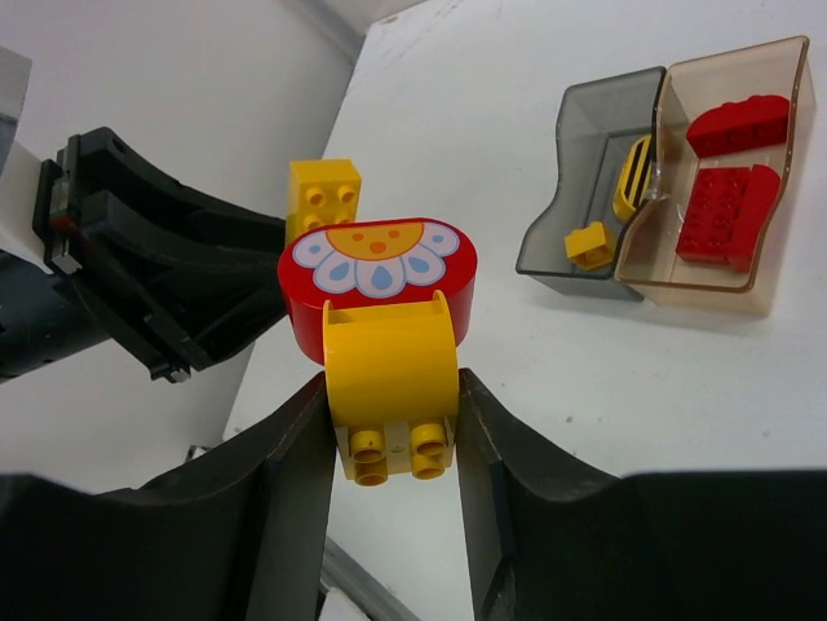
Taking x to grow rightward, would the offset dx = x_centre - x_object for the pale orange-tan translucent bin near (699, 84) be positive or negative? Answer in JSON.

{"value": "negative"}

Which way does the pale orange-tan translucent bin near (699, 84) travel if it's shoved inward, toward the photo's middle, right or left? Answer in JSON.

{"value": "left"}

